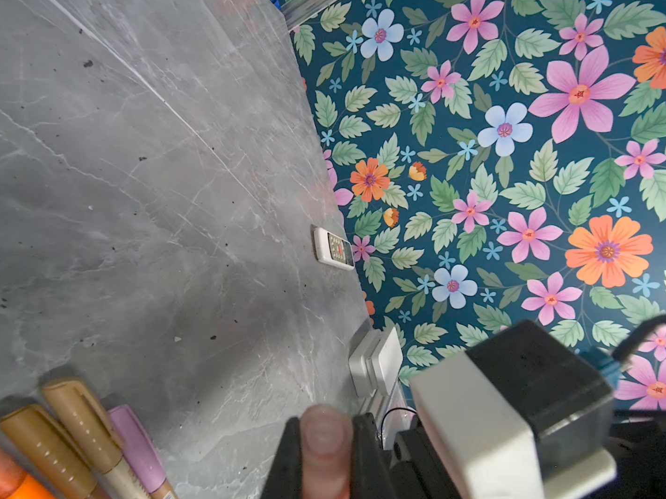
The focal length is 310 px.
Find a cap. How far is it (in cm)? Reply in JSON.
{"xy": [140, 452], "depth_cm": 19.8}
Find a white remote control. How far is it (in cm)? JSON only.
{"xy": [331, 248], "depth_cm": 53.9}
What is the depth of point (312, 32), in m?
0.69
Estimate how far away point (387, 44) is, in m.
0.64
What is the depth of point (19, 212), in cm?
18.1
